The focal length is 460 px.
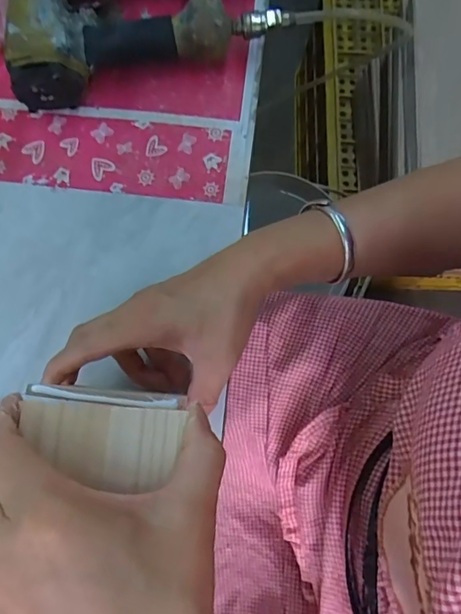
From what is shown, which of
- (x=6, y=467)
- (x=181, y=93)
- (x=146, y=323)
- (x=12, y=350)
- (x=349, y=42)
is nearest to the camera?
(x=6, y=467)

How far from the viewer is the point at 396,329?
1.507 ft

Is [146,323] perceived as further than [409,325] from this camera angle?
No

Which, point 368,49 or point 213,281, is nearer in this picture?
point 213,281

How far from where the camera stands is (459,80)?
698 millimetres

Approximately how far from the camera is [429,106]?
28.96 inches

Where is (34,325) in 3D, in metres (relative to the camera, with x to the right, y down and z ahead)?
(-0.167, 0.015, 0.385)

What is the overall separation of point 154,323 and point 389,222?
17.6 centimetres

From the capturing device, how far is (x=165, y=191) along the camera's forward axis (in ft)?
1.34

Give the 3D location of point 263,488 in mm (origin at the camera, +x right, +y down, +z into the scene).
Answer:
(37, 208, 542)

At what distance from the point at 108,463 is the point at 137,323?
9.1 centimetres

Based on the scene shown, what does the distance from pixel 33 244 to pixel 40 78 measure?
141 mm

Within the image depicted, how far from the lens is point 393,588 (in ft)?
0.96

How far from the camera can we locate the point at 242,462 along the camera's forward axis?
529mm

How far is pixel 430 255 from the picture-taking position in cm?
33.5

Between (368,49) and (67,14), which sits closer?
(67,14)

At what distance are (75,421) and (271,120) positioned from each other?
1011mm

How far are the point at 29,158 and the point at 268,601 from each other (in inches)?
20.44

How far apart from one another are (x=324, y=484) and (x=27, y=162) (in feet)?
1.34

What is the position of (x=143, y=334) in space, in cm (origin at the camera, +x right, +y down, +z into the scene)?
(-5.5, 1.8, 29.2)

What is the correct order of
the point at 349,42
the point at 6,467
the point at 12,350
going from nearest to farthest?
the point at 6,467 → the point at 12,350 → the point at 349,42

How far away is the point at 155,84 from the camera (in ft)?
1.38

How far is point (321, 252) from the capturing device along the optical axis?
1.026 feet
